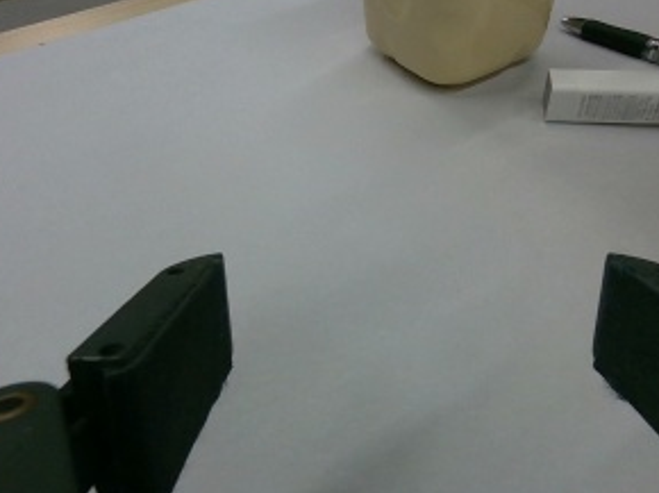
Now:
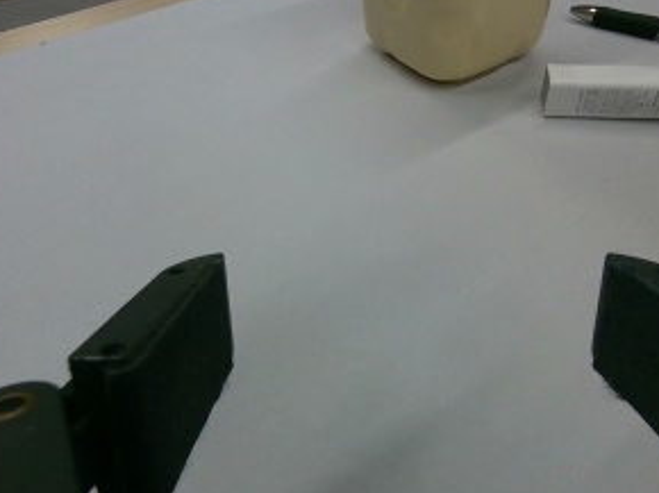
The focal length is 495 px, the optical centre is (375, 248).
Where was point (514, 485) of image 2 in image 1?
out of view
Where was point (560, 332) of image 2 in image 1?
[561, 339]
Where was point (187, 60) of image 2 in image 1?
[187, 62]
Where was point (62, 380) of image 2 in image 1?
[60, 380]
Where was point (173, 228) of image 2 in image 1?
[171, 231]
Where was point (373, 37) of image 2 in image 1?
[374, 41]
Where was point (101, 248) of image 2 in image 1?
[98, 251]
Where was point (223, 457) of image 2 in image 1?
[219, 465]
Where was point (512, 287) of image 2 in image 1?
[513, 293]
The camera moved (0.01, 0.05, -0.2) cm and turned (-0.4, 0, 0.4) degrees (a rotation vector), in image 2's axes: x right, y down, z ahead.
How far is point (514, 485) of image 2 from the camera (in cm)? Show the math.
Same point in image 1: out of view, so can't triangulate
Depth by eye ≈ 13.3 cm
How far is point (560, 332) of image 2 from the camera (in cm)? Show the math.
Same point in image 1: (561, 339)
Lens distortion: small
With the camera's turn undone = (561, 339) rotated by (0.4, 0, -0.4) degrees = (561, 334)
Shift in y = 334 − 332 = 2 px, too small to triangulate
Depth by eye ≈ 16.5 cm
